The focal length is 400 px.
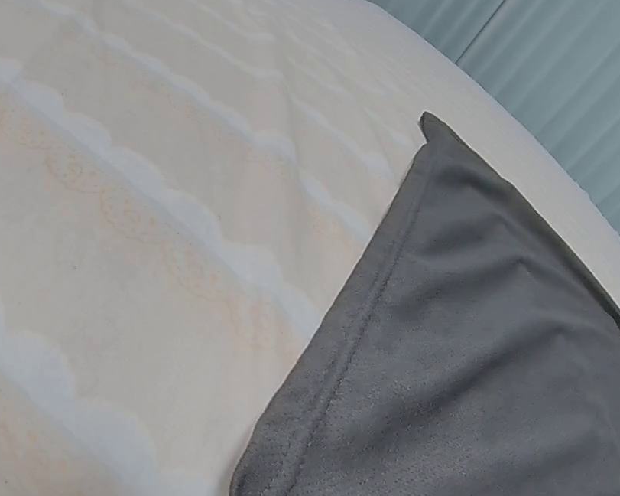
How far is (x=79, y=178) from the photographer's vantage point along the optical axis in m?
0.126

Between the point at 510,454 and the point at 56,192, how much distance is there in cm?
20.9

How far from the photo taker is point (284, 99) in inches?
10.01

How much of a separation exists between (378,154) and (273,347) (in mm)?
191

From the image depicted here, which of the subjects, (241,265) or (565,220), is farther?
(565,220)

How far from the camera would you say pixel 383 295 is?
169mm

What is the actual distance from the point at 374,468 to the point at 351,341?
0.145 ft

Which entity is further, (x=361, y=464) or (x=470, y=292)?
(x=470, y=292)

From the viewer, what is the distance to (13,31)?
16.3 centimetres

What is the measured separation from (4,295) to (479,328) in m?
0.203

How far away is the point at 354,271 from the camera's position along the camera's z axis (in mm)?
172

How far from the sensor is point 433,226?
234mm

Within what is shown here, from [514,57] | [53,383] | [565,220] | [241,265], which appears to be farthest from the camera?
[514,57]

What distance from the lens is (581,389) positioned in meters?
0.226

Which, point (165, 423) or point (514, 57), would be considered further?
point (514, 57)

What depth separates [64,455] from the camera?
0.079 meters

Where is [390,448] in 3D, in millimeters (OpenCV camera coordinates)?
(29, 66, 124)

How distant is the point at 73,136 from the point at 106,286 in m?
0.070

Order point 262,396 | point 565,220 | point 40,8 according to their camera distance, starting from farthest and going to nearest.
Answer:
point 565,220, point 40,8, point 262,396

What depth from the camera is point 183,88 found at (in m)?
0.200

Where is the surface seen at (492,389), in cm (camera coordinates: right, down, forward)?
(8.9, 6.3, 17.5)

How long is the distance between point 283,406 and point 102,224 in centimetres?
8.2

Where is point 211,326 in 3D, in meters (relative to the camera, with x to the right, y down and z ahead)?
(-0.030, 0.024, 0.118)
